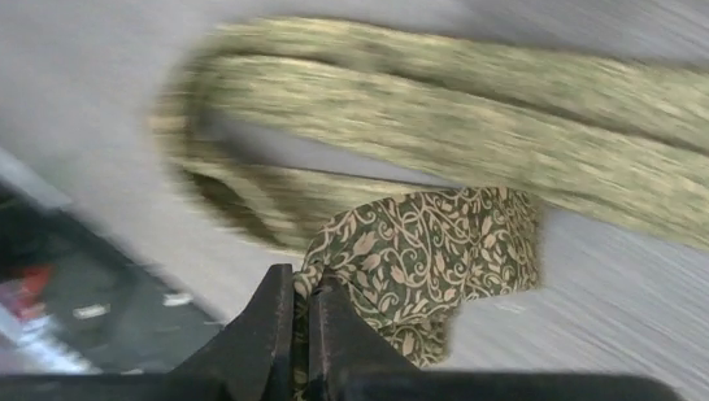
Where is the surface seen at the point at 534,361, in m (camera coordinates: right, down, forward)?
(0.093, 0.084, 0.298)

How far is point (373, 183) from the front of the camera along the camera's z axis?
29.6cm

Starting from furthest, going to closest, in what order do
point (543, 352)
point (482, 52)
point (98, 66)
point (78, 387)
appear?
point (98, 66), point (543, 352), point (482, 52), point (78, 387)

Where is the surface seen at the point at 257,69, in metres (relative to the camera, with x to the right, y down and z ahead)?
(-0.052, -0.070, 0.296)

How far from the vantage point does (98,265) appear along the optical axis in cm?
35.3

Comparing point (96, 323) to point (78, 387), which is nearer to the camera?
point (78, 387)

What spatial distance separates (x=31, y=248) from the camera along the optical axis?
36.0 cm

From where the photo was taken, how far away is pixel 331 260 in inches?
5.87

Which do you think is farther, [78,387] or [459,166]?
[459,166]

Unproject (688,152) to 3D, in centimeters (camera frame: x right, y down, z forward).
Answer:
(14.4, -2.1, 25.3)

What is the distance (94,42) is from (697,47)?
0.306 m

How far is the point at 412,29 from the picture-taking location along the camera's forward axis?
0.889 feet

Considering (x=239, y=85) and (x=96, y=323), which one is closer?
(x=239, y=85)

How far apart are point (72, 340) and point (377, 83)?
27.9 cm

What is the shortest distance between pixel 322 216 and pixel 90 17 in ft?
0.584

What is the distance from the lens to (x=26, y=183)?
1.185 feet

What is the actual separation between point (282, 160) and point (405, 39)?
0.299ft

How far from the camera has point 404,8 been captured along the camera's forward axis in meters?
0.270

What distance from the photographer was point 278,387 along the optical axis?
0.239ft

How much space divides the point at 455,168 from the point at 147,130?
0.179 metres

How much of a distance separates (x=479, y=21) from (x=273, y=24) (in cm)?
10.3

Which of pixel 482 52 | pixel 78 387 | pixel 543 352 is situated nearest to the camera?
pixel 78 387

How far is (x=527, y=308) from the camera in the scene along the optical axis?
0.292m
